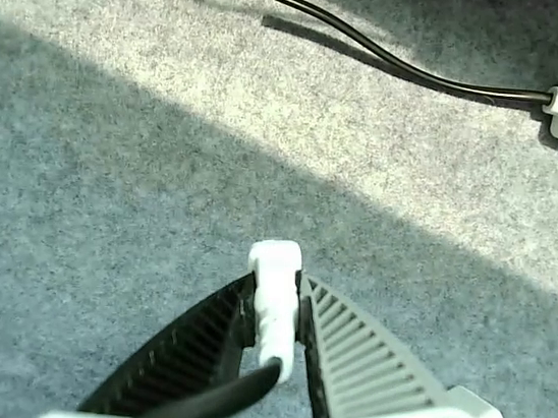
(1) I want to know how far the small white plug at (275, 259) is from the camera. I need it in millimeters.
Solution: ~131mm
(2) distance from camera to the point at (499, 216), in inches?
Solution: ~8in
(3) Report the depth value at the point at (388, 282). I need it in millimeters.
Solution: ~199mm
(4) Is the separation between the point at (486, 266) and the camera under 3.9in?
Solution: nope
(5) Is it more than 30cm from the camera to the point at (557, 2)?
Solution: nope
